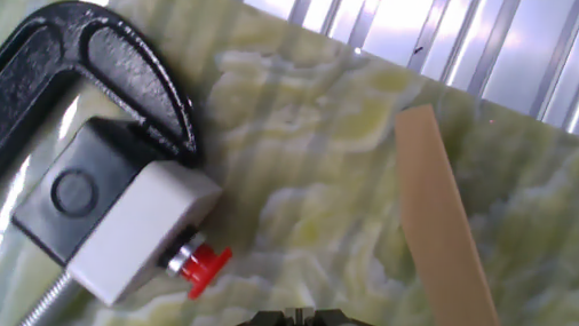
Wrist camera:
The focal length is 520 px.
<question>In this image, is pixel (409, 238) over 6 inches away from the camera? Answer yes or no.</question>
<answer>Yes.</answer>
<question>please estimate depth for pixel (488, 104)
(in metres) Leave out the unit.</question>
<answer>0.314</answer>
